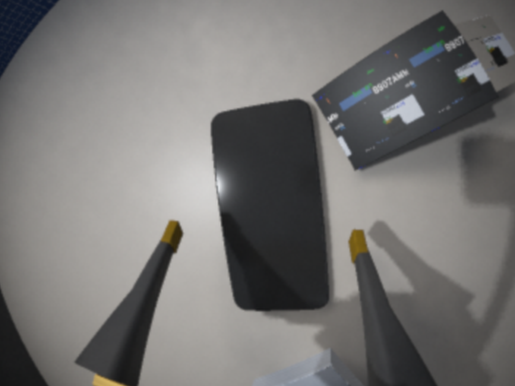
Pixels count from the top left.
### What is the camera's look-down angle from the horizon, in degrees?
approximately 76°

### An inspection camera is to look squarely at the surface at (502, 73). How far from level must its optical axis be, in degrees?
approximately 90°

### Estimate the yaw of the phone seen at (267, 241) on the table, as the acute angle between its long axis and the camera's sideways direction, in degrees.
approximately 83°

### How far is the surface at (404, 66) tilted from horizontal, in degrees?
approximately 29°

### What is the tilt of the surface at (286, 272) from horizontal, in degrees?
approximately 0°

